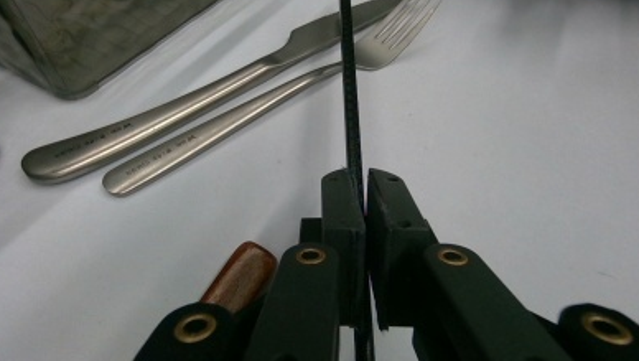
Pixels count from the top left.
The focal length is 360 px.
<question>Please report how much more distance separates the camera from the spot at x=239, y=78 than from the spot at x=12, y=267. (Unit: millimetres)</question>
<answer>55 millimeters</answer>
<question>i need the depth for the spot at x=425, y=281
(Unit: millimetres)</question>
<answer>68 millimeters</answer>
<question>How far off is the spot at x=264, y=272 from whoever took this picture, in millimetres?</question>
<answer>121 millimeters</answer>
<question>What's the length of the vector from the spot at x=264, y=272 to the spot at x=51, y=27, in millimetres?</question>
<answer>120 millimeters</answer>
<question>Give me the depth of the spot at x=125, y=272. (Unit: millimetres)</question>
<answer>122 millimeters</answer>
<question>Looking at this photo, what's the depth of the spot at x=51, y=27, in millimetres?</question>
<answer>134 millimeters</answer>
